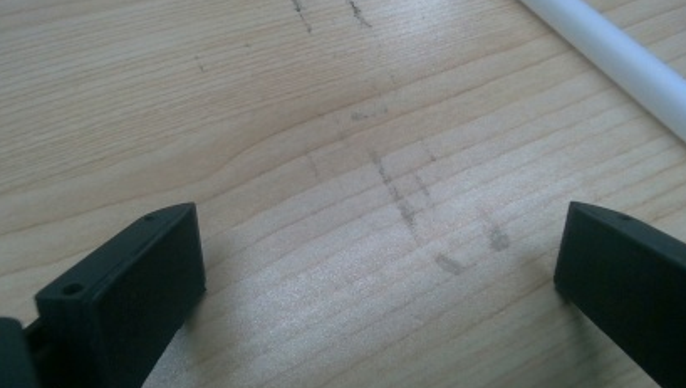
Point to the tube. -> (623, 64)
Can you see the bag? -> No
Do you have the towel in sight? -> No
